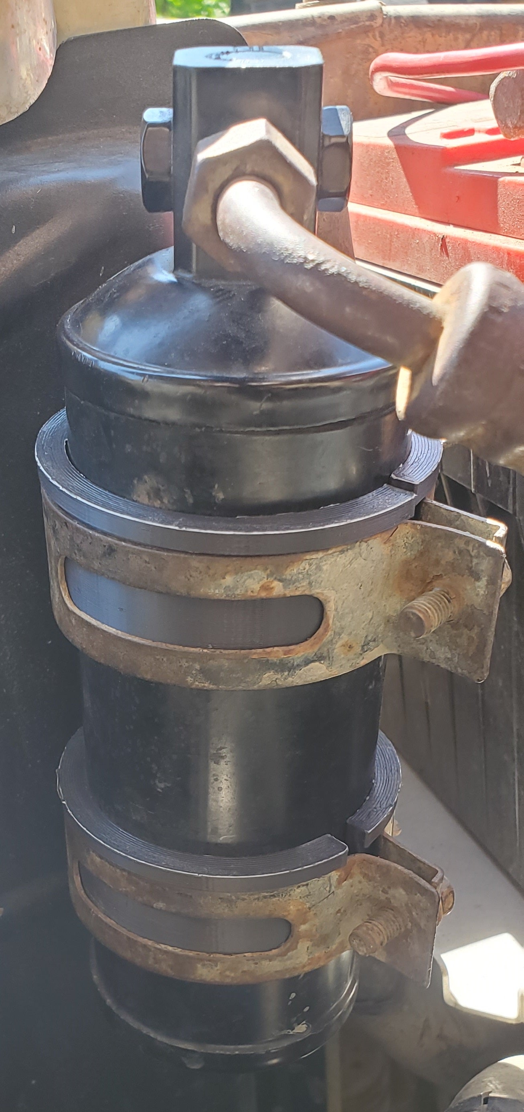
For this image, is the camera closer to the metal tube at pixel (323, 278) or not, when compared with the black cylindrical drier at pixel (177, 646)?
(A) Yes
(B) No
(A)
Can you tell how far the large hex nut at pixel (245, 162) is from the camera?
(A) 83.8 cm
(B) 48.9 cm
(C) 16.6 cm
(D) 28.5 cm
(D)
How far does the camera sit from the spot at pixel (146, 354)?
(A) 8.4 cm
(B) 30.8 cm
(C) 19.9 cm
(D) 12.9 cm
(B)
